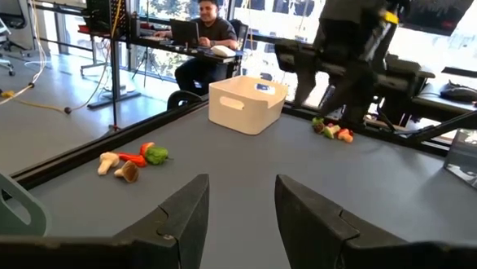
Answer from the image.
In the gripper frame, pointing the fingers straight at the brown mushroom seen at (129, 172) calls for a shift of 13.2 centimeters left and 10.5 centimeters down.
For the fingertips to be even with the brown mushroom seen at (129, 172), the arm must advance 22.3 centimeters.
